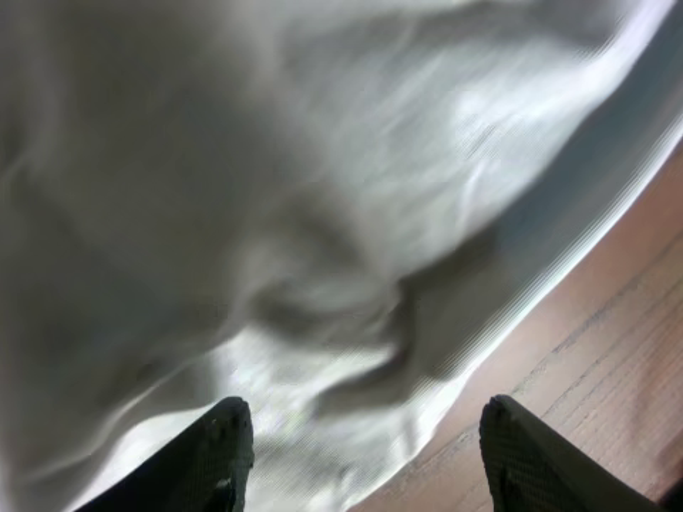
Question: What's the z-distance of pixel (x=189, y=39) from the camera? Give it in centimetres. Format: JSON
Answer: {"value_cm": 8.1}

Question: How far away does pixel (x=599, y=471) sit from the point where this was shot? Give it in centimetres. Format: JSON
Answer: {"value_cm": 6.1}

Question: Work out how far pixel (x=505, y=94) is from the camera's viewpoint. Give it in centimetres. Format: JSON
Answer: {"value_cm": 10.5}

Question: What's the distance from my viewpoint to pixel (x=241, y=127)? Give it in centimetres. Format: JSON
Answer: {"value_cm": 9.0}

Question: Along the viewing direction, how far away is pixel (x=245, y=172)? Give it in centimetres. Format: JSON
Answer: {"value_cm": 9.3}

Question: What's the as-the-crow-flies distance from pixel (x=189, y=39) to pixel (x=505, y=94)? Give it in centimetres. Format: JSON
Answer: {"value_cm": 6.9}

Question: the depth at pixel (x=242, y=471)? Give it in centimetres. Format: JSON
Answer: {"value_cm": 9.1}

